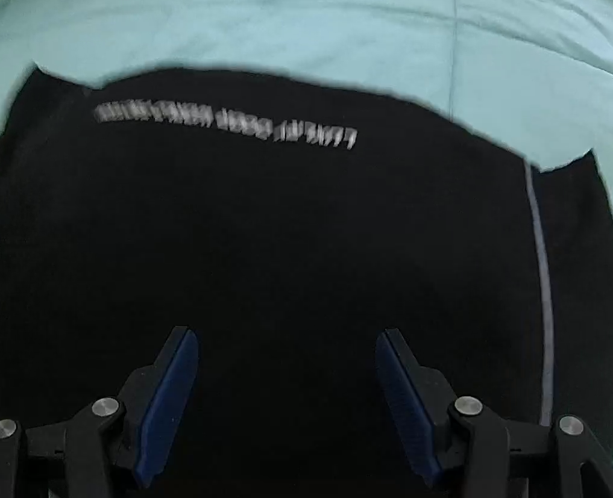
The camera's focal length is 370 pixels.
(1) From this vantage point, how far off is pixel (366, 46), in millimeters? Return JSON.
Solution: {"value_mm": 316}
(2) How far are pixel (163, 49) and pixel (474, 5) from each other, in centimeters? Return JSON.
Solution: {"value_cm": 36.0}
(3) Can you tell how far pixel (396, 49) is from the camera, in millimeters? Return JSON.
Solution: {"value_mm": 310}
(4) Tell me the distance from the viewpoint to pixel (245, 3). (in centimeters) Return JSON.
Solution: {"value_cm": 37.4}
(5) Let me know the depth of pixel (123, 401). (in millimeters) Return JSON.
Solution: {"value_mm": 76}
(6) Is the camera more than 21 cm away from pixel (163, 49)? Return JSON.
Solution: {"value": true}
